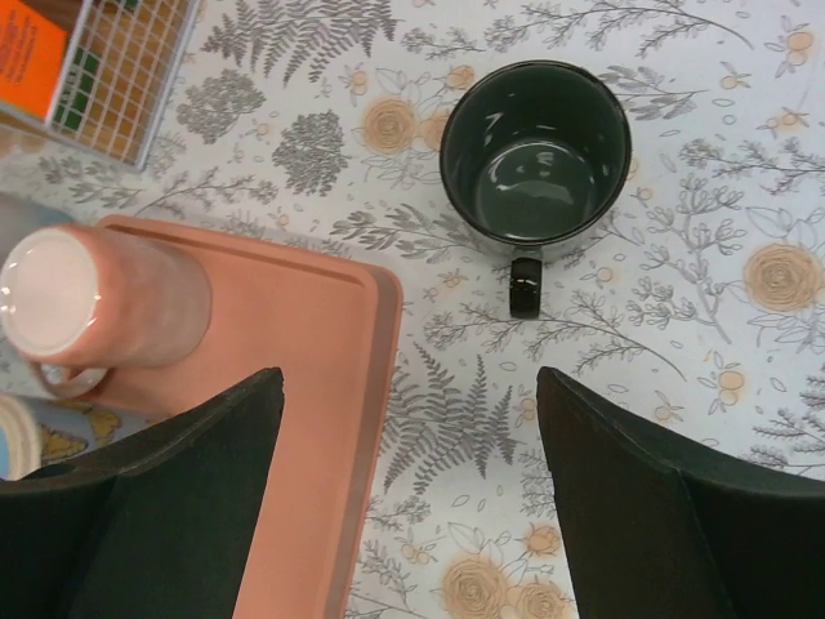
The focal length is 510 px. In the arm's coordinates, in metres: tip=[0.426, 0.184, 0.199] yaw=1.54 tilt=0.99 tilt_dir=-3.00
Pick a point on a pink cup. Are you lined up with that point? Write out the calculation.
Pink cup: pixel (111, 310)
Where the gripper would land if it went straight down: (482, 370)
Offset right in the image ~ -0.191 m
Offset up in the image ~ 0.033 m
Image right, in the arm's axes = (cos(yaw), sin(yaw)) = (cos(1.54), sin(1.54)) = (0.031, 1.000)
Image up, in the arm's axes = (-sin(yaw), cos(yaw)) = (-1.000, 0.031)
Move = offset right * image right + offset up * image up = -0.191 * (0.031, 1.000) + 0.033 * (-1.000, 0.031) = (-0.039, -0.190) m
Goal = tip + move = (0.426, 0.184) + (-0.039, -0.190) = (0.387, -0.006) m
Distance to move = sqrt((-0.039)**2 + (-0.190)**2) = 0.194 m
Lined up (within 0.02 m)? 0.194 >= 0.02, so no
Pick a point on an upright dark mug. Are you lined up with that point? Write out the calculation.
Upright dark mug: pixel (535, 152)
Where the gripper would land if it went straight down: (482, 370)
Offset right in the image ~ 0.036 m
Offset up in the image ~ 0.134 m
Image right, in the arm's axes = (cos(yaw), sin(yaw)) = (cos(1.54), sin(1.54)) = (0.031, 1.000)
Image up, in the arm's axes = (-sin(yaw), cos(yaw)) = (-1.000, 0.031)
Move = offset right * image right + offset up * image up = 0.036 * (0.031, 1.000) + 0.134 * (-1.000, 0.031) = (-0.133, 0.040) m
Goal = tip + move = (0.426, 0.184) + (-0.133, 0.040) = (0.293, 0.224) m
Distance to move = sqrt((-0.133)**2 + 0.040**2) = 0.139 m
Lined up (within 0.02 m)? 0.139 >= 0.02, so no
